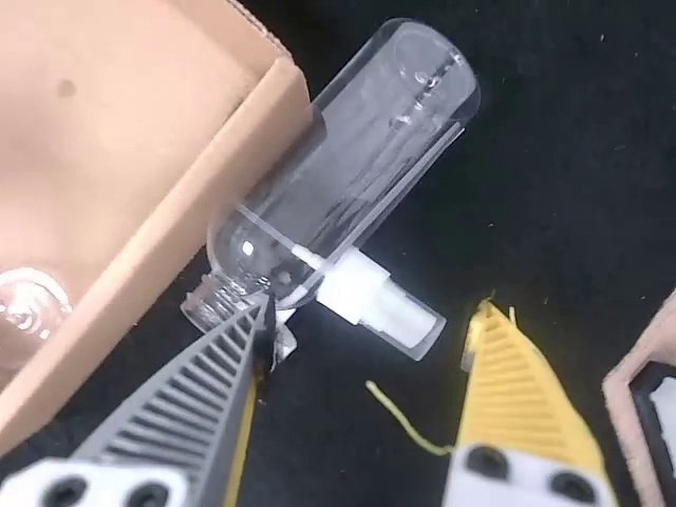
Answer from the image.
Along the viewing direction, how far away is the spot at [545, 223] (centimeters)? A rough figure will do. Reply in plain English. Roughly 19 cm from the viewpoint.
From the camera, how far is the spot at [406, 397] (centimeters)? A rough figure will do. Reply in plain English. Its depth is about 19 cm.
How far from the camera would you say the spot at [53, 165] is (centimeters)? A rough figure will do. Reply in plain English. The depth is 21 cm.
Q: distance between the spot at [406, 397] and the spot at [211, 87] (centimeters)? A rough figure will do. Reply in plain English. Approximately 15 cm.
Could you estimate how far the spot at [650, 310] is from the camera (centimeters)? A rough figure will do. Reply in plain English. 19 cm.
Compute the depth of the spot at [131, 204] in camera coordinates. Use centimeters. A rough figure will do. Reply in plain English. About 20 cm.
